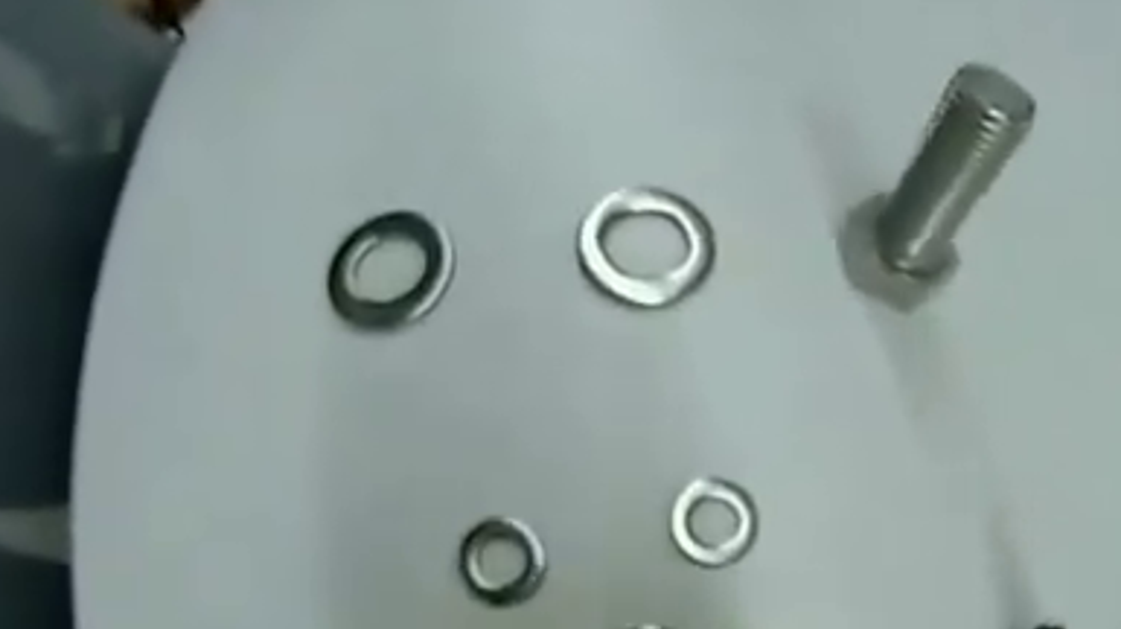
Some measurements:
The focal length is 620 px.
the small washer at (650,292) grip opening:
1.3 in
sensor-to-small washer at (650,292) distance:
5.9 in
